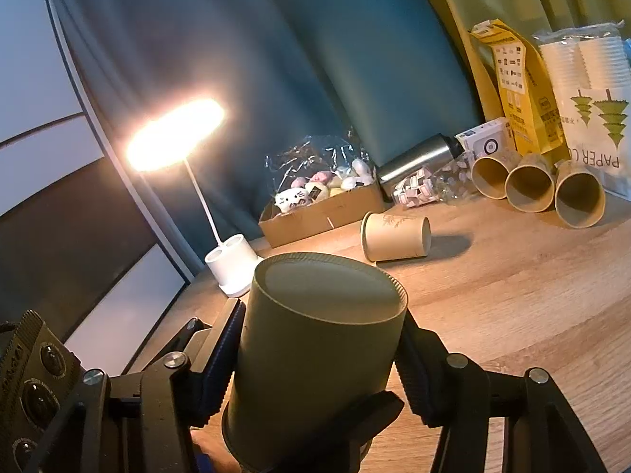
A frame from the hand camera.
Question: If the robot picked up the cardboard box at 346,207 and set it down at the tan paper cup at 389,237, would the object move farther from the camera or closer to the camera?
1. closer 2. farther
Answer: 1

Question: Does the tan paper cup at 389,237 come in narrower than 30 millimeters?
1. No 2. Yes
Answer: 1

